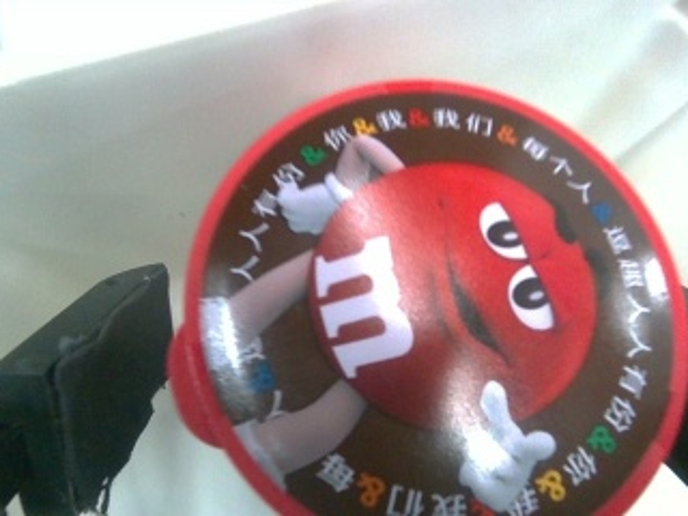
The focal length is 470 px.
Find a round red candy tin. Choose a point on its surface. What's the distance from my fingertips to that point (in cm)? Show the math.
Where the fingertips would meet: pixel (375, 284), depth ≈ 11.2 cm
Round red candy tin: pixel (428, 351), depth ≈ 5.4 cm
Ahead = object depth − fingertip depth = 5.4 − 11.2 = -5.8 cm
Right of the fingertips ≈ 0.2 cm
Down from the fingertips ≈ 0.4 cm
Straight-line distance = √(ahead² + right² + down²) = √((-5.8)² + 0.2² + 0.4²) = 5.8 cm
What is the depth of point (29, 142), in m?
0.068
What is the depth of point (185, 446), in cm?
11.7
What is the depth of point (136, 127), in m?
0.074
